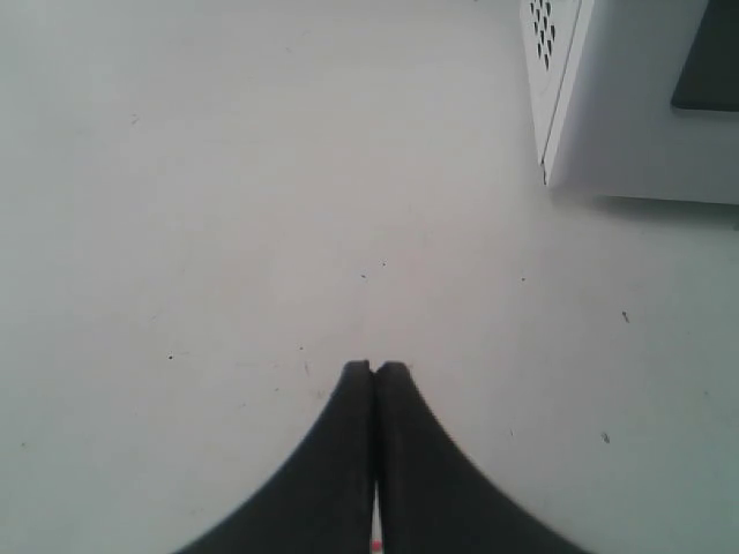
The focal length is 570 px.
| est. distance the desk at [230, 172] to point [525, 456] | 10.5 inches |
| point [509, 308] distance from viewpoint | 11.9 inches |
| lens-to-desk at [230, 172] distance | 15.7 inches |
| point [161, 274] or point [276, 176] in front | Point [161, 274] |
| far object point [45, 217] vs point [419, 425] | Point [45, 217] |
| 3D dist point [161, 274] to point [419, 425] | 10.4 inches |
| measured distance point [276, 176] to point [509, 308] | 7.3 inches |
